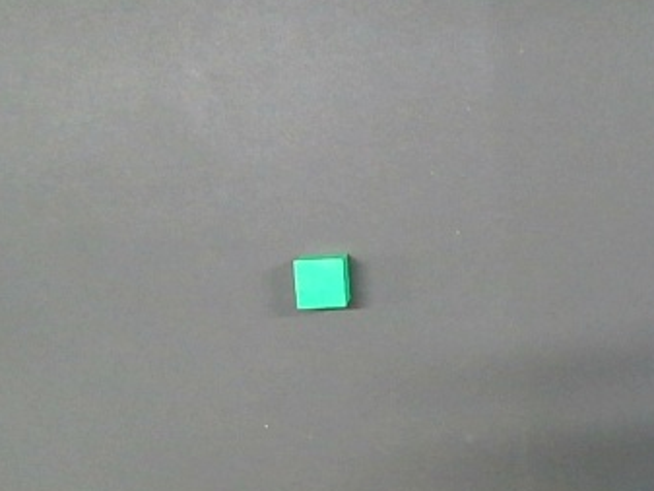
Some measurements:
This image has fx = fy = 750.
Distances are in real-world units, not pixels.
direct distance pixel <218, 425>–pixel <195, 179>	19.1 centimetres
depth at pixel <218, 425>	59.9 centimetres
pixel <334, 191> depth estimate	57.3 centimetres
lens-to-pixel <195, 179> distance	58.5 centimetres
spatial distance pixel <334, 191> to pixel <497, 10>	17.4 centimetres
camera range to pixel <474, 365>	56.9 centimetres
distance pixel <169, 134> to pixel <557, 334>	32.6 centimetres
